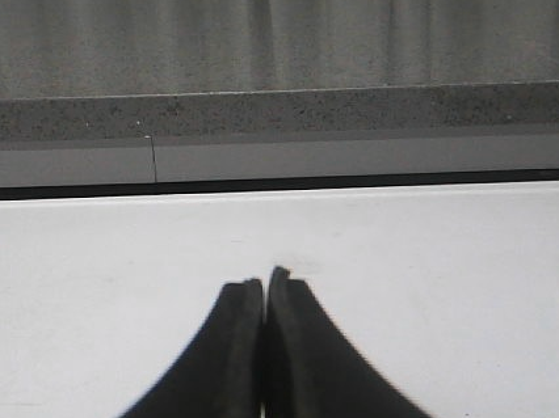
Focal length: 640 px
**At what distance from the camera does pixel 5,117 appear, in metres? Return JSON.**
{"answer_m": 0.547}

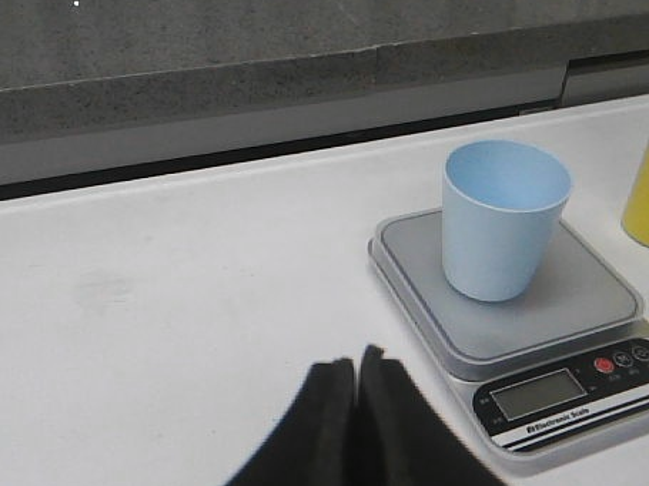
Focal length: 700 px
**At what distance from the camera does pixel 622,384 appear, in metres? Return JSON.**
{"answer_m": 0.413}

